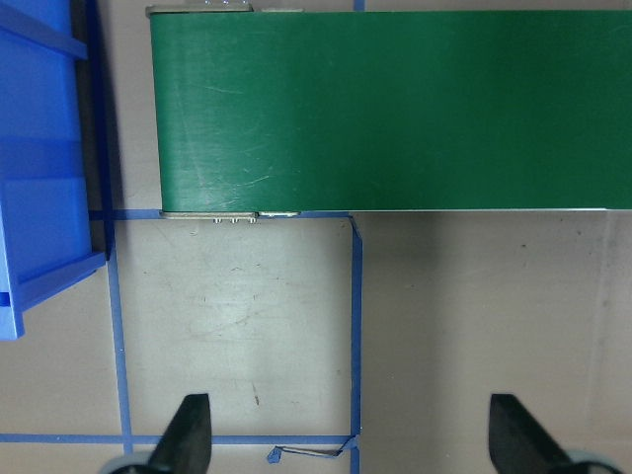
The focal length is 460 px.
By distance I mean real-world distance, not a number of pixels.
The segment joining pixel (126,346) and pixel (91,430) has a length of ten centimetres.
Pixel (182,118) appears at a camera distance of thirty-six centimetres.
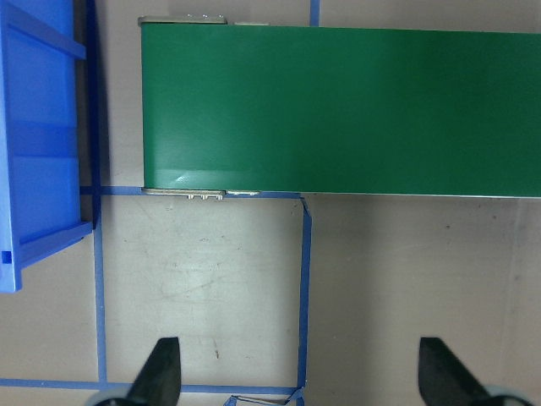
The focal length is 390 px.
The segment joining pixel (443,275) and pixel (415,272) has a length of three centimetres.
Pixel (325,244) appears at a camera distance of forty-five centimetres.
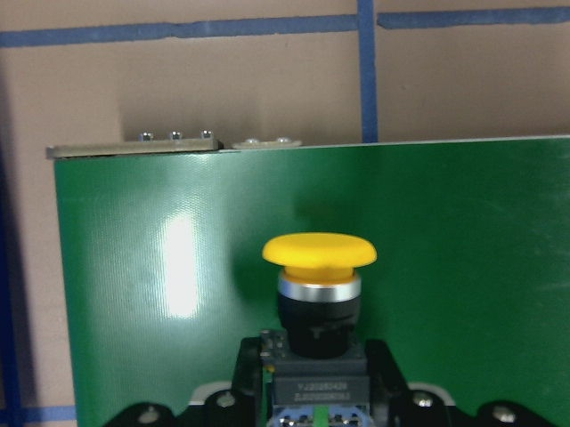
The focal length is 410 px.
The segment joining pixel (509,346) and pixel (236,235) has a length of fourteen centimetres.
Pixel (509,346) appears at a camera distance of twenty centimetres.
